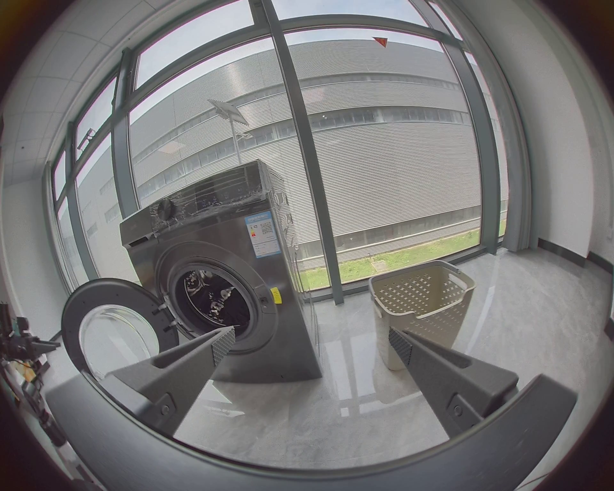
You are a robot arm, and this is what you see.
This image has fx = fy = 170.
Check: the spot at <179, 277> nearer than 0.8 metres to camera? yep
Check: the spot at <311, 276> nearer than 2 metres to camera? yep
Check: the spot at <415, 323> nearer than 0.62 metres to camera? yep
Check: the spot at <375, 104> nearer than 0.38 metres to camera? nope
